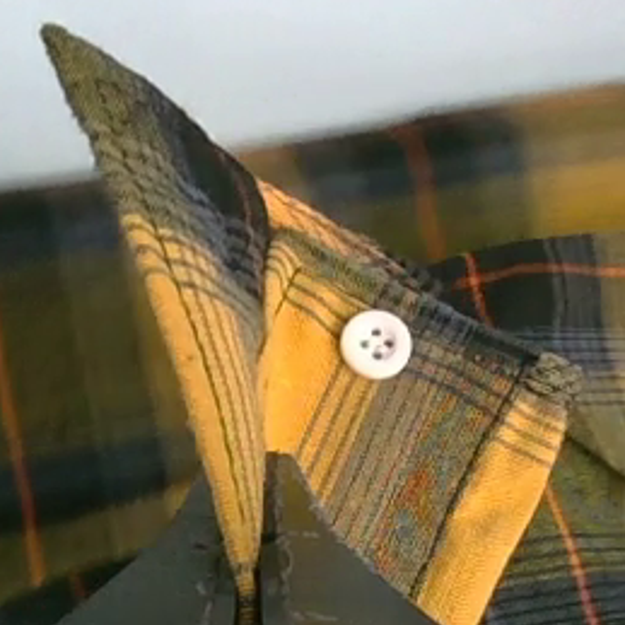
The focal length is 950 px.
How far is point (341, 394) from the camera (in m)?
0.167
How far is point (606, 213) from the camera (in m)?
0.319
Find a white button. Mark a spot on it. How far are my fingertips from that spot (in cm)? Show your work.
Where the fingertips would meet: at (246, 457), depth ~ 14.9 cm
White button: at (377, 343), depth ~ 17.1 cm
Ahead = object depth - fingertip depth = 17.1 - 14.9 = 2.2 cm
Right of the fingertips ~ 2.3 cm
Down from the fingertips ~ -1.8 cm
Total distance = sqrt(ahead**2 + right**2 + down**2) = sqrt(2.2**2 + 2.3**2 + (-1.8)**2) = 3.7 cm
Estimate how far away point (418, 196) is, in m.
0.302
